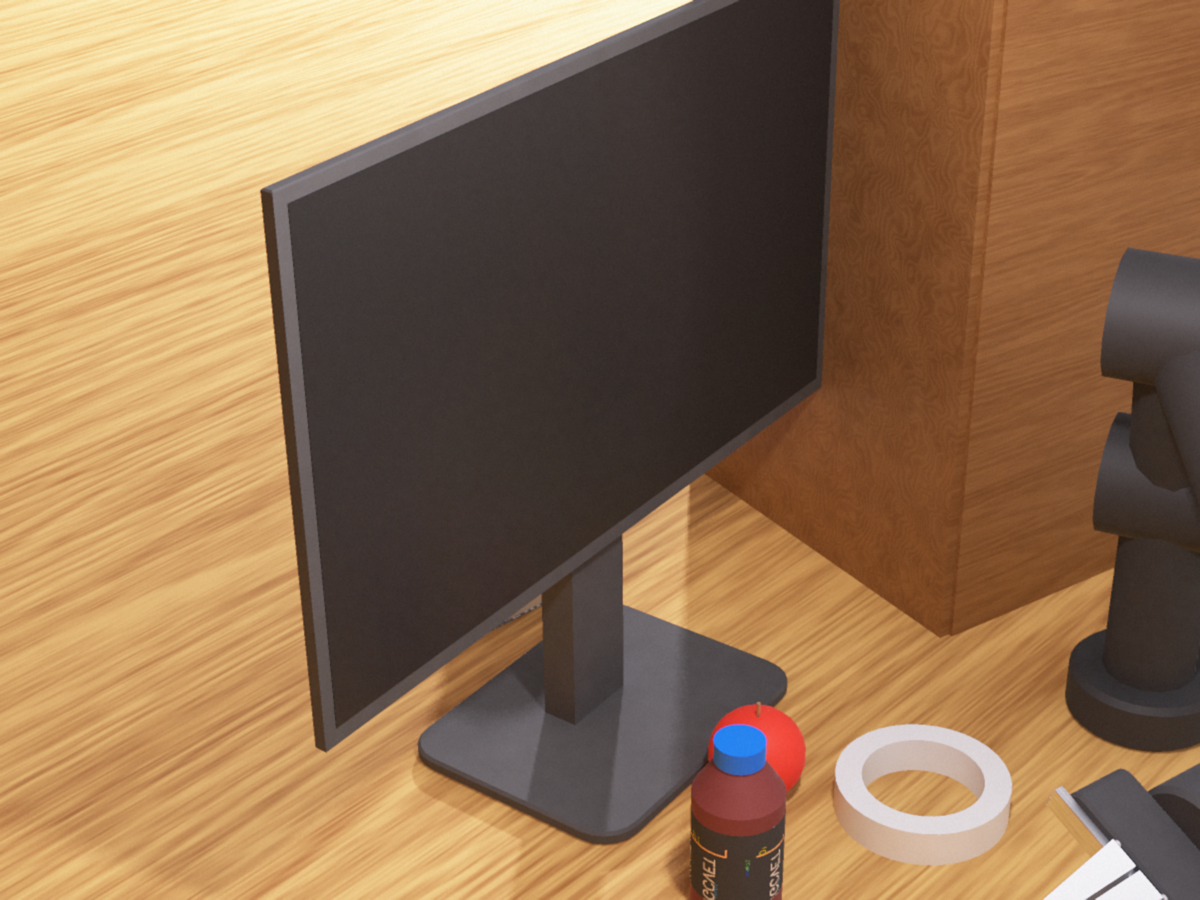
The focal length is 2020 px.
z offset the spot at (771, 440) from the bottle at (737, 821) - 0.41 m
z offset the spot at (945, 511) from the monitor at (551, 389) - 0.21 m
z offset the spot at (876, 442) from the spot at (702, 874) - 0.26 m
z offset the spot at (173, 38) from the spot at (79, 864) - 1.43 m
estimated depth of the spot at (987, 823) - 1.22 m
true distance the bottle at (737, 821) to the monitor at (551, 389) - 0.27 m
